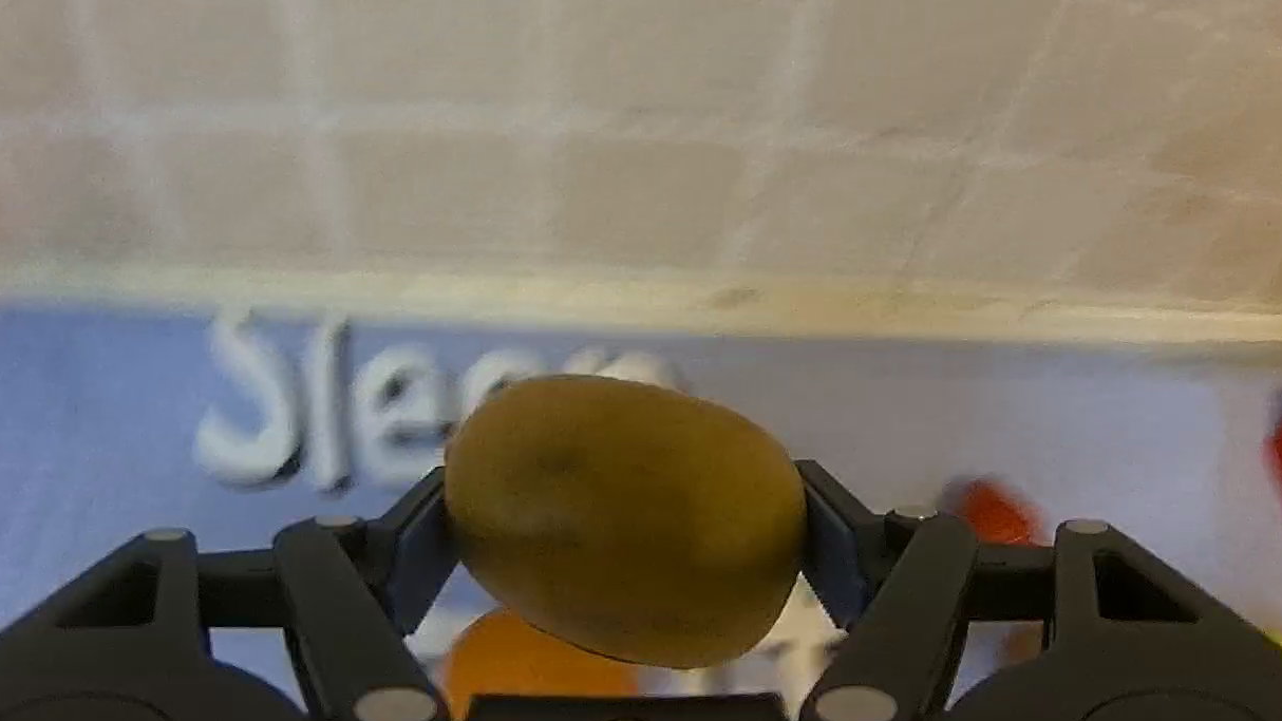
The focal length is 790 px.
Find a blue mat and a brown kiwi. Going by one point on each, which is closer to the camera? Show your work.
Blue mat: at (72, 503), depth: about 22.6 cm
Brown kiwi: at (626, 519), depth: about 11.4 cm
Depths: 11.4 < 22.6
Closer: brown kiwi
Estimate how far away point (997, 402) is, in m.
0.31
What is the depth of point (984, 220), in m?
0.29
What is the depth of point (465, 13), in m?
0.22
